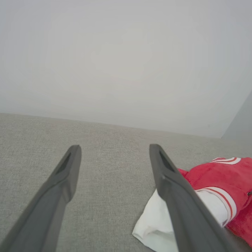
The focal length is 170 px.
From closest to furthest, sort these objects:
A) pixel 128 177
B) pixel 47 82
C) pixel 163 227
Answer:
pixel 163 227 < pixel 128 177 < pixel 47 82

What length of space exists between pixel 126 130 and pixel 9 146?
0.784 feet

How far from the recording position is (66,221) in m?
0.197

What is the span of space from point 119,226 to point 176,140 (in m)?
0.261

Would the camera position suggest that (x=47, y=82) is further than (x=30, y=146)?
Yes

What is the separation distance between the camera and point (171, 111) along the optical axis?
0.670 m

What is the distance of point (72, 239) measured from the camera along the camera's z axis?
183 millimetres

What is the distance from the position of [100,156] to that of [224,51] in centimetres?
55.3

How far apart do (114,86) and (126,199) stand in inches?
15.69

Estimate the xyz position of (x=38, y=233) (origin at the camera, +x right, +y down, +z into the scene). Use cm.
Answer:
(-3.0, 3.7, 5.7)

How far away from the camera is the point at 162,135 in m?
0.425

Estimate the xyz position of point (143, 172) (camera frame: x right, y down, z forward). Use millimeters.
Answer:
(29, 77, 292)

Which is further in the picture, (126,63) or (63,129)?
(126,63)

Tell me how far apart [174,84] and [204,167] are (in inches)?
15.16

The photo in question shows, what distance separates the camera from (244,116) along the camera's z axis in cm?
76.2

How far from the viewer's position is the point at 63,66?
1.607ft

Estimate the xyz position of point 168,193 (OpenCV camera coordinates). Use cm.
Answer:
(1.8, 2.9, 7.5)

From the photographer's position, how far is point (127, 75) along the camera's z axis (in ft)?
1.804

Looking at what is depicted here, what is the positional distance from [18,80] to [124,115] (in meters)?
0.358

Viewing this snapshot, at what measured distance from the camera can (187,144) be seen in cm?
41.1

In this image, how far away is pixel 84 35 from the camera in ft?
1.497

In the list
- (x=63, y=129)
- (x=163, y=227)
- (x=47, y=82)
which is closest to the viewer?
(x=163, y=227)

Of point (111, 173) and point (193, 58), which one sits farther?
point (193, 58)
